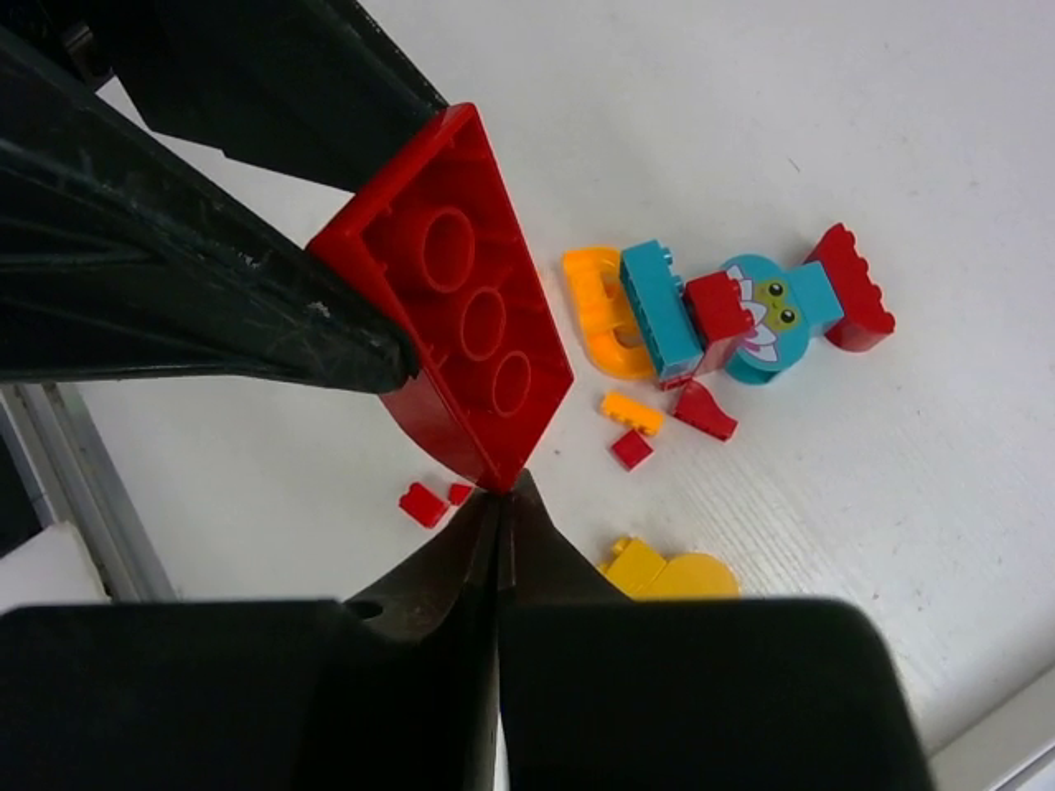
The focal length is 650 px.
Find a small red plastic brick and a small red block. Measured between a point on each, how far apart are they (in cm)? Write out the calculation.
Small red plastic brick: pixel (698, 407), depth: about 33.3 cm
Small red block: pixel (419, 501), depth: about 33.6 cm
Offset in the image plane: about 15.1 cm
Depth offset = 33.6 - 33.3 = 0.3 cm
Total distance = sqrt(offset in the image plane^2 + depth offset^2) = sqrt(15.1^2 + 0.3^2) = 15.1 cm
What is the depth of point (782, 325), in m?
0.32
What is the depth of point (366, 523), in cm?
34.9
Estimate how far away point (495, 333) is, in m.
0.11
